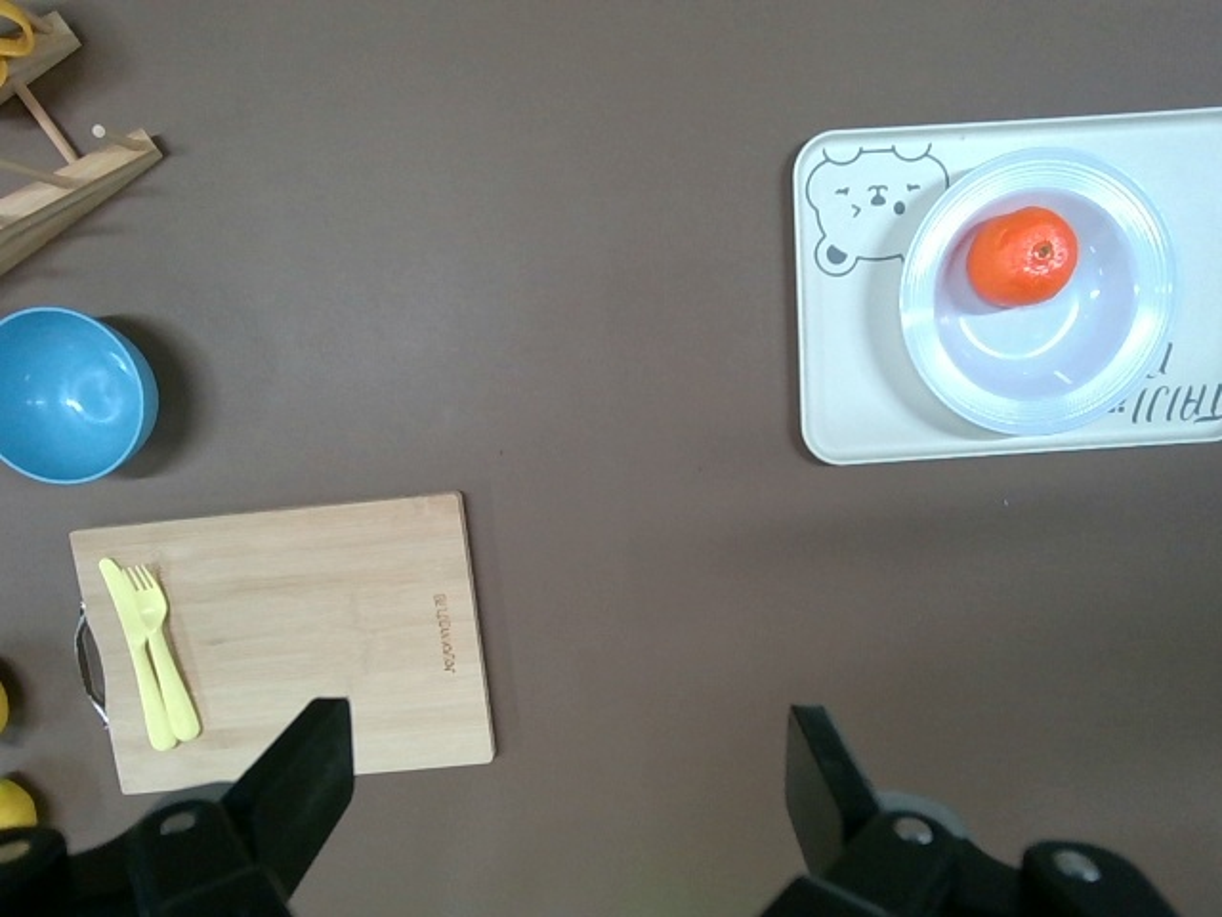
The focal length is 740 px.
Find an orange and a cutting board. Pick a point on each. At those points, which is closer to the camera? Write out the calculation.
Orange: pixel (1024, 249), depth ≈ 52.7 cm
Cutting board: pixel (346, 600), depth ≈ 62.3 cm
Comparison: 52.7 < 62.3
Answer: orange
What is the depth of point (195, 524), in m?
0.614
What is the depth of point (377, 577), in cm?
62.1
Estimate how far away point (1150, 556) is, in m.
0.634
